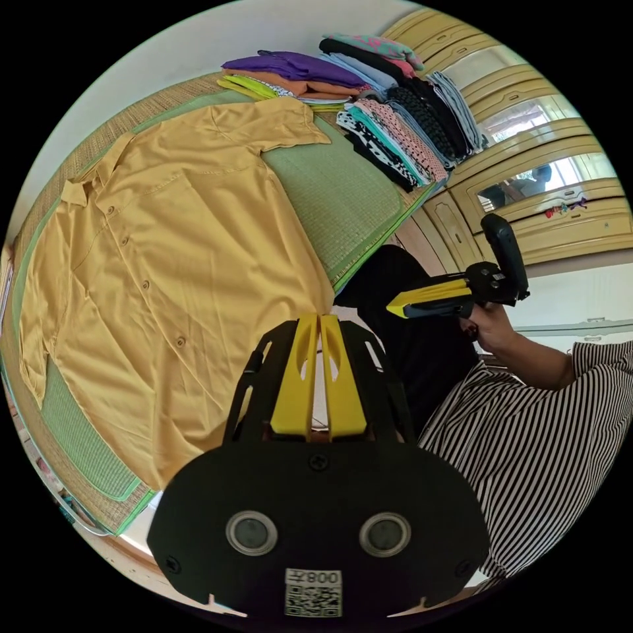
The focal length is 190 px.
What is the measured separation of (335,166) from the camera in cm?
36.4

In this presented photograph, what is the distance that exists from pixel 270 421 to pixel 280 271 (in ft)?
0.888

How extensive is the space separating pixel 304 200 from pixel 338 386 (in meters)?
0.369

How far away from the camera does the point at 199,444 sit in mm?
239

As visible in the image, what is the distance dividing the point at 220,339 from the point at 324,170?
426 millimetres

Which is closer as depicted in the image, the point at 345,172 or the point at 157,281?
the point at 157,281

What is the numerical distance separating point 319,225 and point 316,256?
2.83 inches

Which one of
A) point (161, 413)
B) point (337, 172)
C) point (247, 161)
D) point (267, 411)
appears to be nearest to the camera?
point (267, 411)

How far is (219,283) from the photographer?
10.47 inches

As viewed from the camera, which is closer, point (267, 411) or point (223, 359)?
point (267, 411)

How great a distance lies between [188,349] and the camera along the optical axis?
0.244m

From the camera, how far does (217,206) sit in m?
0.266

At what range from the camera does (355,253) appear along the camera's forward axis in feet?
1.167

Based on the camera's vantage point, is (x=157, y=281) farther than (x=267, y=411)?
Yes

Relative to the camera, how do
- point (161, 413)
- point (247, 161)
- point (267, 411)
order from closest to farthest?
point (267, 411) → point (161, 413) → point (247, 161)

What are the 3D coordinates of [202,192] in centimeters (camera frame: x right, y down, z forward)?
(-21.4, -24.1, 25.3)

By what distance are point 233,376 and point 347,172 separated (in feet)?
1.693

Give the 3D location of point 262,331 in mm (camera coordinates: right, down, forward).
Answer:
(-88, 14, 285)

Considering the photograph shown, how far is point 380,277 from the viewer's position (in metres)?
0.362

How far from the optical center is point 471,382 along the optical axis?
0.249 meters

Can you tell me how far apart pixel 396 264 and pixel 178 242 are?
41.9cm

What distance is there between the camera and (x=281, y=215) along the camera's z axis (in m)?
0.306

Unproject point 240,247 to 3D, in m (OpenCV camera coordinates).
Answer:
(-0.130, -0.124, 0.279)
